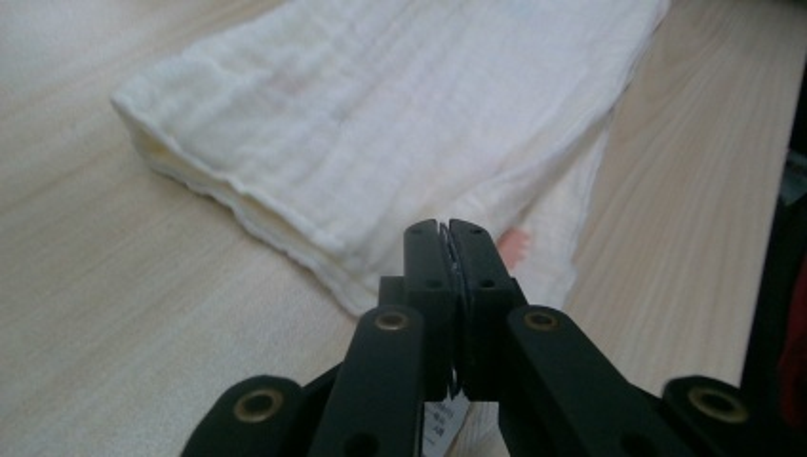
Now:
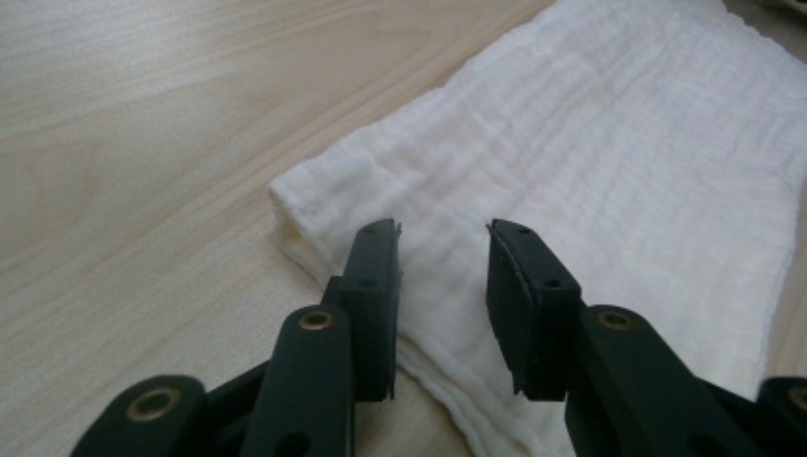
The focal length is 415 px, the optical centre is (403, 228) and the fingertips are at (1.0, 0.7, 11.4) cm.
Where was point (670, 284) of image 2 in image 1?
[511, 152]
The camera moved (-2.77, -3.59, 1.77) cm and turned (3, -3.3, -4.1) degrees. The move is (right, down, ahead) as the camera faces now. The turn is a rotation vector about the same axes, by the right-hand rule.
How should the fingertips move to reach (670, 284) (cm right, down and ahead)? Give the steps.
Same point in image 1: (511, 152)
Lens distortion: small
With the camera's turn undone = (511, 152) rotated by (-3, 3.3, 4.1) degrees = (540, 182)
Disparity in x = 540 - 670 = -130 px
Pixels from centre = 540 - 403 = 137 px
Depth = (focal length · move right - pixels from centre · move ahead) / disparity = (415 · (-2.77) - 137 · 1.77) / (-130) = (-1149.55 - 242.49) / (-130) = -1392.04 / (-130) = 10.7 cm
Right of the camera = (x - centre x) · depth / focal length = (670 - 403) · 10.7 / 415 = 6.9 cm
Down from the camera = (y - centre y) · depth / focal length = (284 - 228) · 10.7 / 415 = 1.4 cm
Offset = (right, down, depth) - fingertips = (6.9, 1.4, 10.7) - (1.0, 0.7, 11.4) = (5.9, 0.7, -0.7) cm
Is that point where the fingertips would close? no
